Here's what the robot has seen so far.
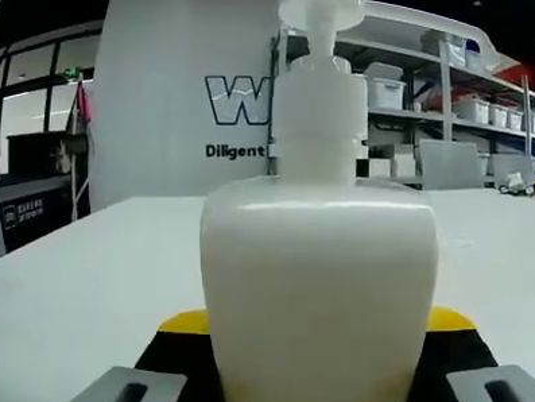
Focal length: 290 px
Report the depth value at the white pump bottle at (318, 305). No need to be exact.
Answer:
Roughly 64 mm from the viewpoint.
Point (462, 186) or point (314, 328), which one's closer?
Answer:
Point (314, 328) is in front.
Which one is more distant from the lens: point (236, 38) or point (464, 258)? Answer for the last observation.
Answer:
The farther one is point (236, 38).
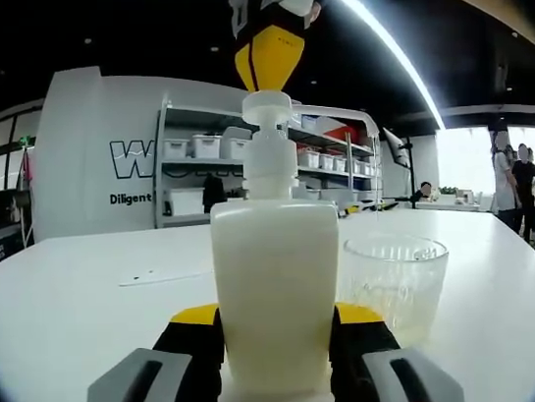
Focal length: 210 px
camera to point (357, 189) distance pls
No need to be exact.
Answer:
Roughly 4058 mm from the viewpoint.
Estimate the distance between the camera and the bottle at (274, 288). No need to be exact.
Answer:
Roughly 78 mm from the viewpoint.
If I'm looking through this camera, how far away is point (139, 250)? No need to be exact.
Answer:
429 mm or so.
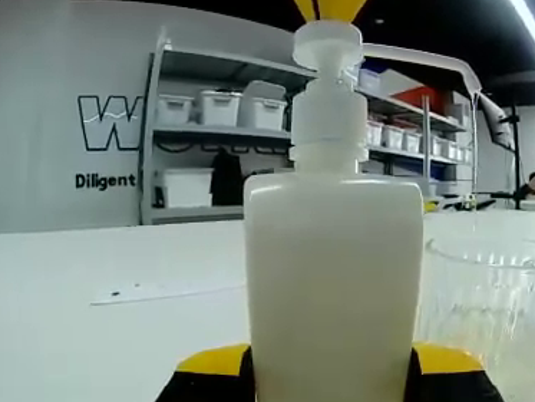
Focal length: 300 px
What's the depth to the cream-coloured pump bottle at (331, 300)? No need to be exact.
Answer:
84 mm.
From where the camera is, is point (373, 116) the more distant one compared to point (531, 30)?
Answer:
yes
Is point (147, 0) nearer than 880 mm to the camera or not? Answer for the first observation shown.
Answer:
no
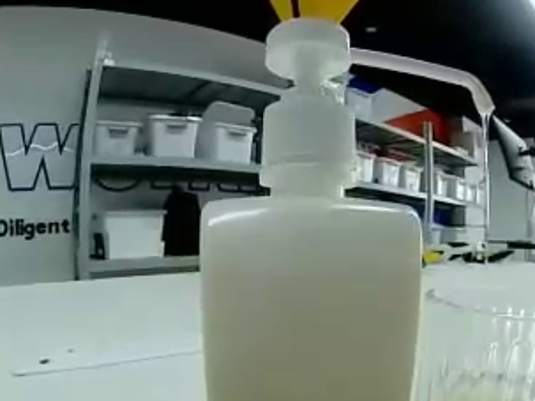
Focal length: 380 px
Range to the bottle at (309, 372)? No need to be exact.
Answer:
The camera is 83 mm from the bottle at (309, 372).
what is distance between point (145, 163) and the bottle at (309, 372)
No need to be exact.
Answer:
Estimated: 1977 mm.
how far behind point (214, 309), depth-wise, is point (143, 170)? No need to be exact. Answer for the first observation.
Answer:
by 2282 mm
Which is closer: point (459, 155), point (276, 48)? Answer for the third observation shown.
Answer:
Point (276, 48) is nearer the lens.
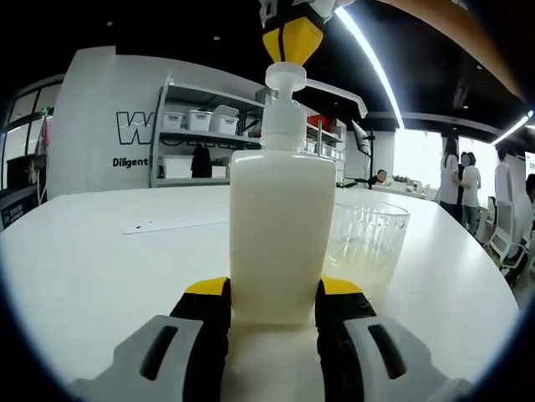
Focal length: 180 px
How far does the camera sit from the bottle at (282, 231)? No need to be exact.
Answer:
90 mm.
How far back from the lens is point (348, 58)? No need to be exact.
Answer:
The depth is 2005 mm.
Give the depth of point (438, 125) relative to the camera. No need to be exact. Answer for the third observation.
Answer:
Close to 3657 mm.
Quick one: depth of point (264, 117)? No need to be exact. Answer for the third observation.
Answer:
About 2150 mm from the camera.
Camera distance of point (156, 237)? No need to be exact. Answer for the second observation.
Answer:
628 mm, roughly.
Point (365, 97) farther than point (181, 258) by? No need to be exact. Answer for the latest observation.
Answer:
Around 3071 mm deeper.
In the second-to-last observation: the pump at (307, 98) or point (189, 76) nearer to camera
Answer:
The pump at (307, 98) is closest.
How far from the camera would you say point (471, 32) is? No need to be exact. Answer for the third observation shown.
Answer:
About 2676 mm.
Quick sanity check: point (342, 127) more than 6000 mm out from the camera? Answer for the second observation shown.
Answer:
no
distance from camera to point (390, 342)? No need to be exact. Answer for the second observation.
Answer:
About 55 mm.
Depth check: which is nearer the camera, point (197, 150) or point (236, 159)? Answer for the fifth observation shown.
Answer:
I'd say point (236, 159).
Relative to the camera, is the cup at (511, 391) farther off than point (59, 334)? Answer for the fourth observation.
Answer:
no
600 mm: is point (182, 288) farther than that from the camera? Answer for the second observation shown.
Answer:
no
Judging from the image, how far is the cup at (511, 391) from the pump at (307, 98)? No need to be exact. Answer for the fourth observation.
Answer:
roughly 112 mm
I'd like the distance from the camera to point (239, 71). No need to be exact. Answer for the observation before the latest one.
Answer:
About 2999 mm.
